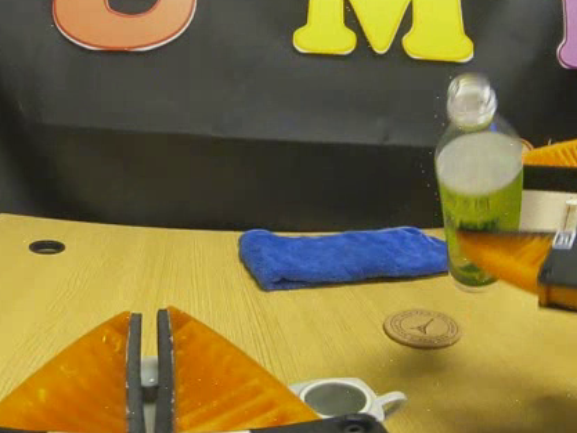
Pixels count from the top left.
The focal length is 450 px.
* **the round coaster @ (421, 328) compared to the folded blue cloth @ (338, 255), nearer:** The round coaster.
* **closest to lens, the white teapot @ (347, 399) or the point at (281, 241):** The white teapot @ (347, 399).
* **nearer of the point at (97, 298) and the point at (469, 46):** The point at (97, 298).
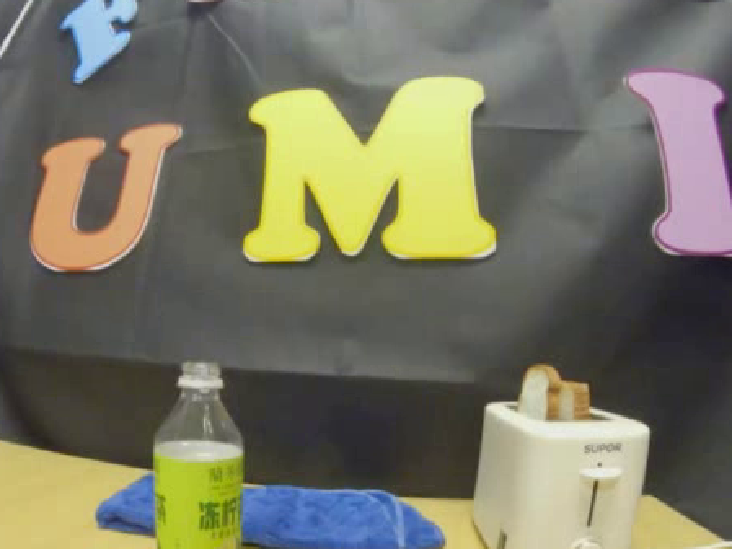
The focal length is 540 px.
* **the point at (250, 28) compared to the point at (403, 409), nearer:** The point at (403, 409).
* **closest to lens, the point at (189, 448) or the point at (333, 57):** The point at (189, 448).
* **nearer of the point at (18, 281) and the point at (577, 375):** The point at (577, 375).
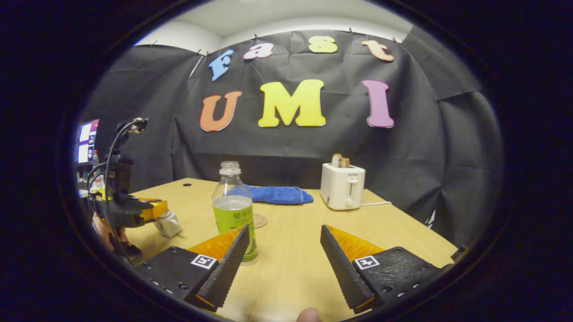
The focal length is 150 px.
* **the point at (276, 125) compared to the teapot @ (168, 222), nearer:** The teapot @ (168, 222).
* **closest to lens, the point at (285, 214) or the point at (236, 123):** The point at (285, 214).
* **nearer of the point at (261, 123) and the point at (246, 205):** The point at (246, 205).
